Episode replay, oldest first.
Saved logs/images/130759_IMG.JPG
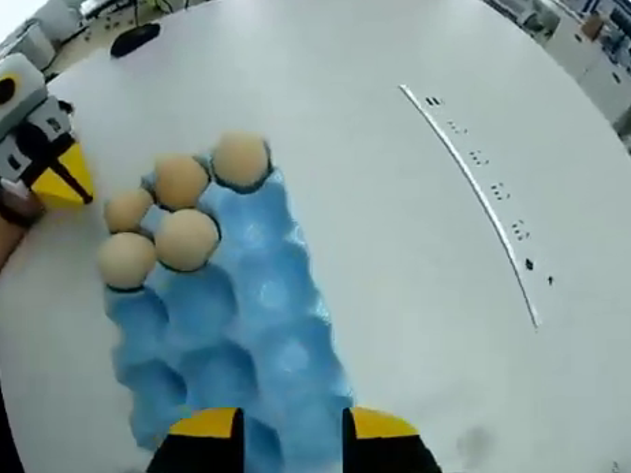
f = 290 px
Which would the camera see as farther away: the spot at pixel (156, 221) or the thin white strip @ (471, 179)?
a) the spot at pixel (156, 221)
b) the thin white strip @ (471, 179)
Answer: b
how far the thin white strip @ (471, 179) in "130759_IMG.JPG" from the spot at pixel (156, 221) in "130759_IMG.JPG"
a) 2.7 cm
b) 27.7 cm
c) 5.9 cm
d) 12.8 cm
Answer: b
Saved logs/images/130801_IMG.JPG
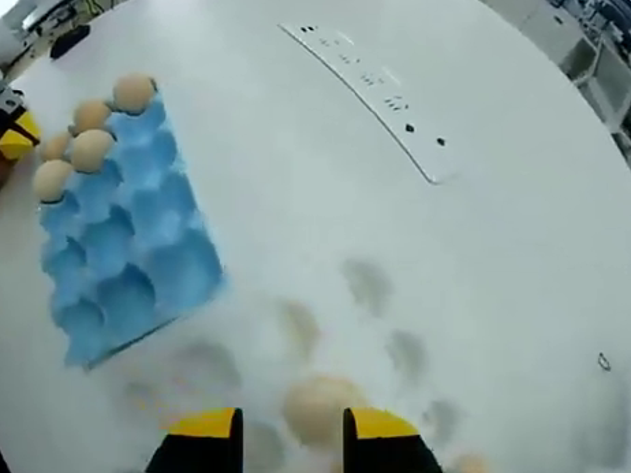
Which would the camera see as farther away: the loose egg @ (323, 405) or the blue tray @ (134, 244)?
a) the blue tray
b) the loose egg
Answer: a
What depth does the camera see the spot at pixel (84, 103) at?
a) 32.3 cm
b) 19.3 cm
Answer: b
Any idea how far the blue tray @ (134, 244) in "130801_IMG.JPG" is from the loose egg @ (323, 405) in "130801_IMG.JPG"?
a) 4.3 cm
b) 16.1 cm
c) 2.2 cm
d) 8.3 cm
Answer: b
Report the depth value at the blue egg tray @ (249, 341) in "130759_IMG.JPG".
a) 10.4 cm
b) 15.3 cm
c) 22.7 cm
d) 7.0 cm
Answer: b
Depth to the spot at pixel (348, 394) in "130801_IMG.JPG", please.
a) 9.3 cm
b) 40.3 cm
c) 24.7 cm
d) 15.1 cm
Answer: d
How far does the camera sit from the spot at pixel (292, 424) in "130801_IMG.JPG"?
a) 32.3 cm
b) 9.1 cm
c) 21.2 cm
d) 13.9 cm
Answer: d
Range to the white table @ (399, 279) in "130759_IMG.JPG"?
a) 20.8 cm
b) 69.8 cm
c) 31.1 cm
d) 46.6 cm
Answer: a
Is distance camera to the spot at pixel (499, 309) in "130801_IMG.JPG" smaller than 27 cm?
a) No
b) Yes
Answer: b
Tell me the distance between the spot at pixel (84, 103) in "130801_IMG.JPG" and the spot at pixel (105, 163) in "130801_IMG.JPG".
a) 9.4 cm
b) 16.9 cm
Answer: a
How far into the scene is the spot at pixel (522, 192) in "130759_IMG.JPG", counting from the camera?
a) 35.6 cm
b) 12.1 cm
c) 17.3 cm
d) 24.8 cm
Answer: d
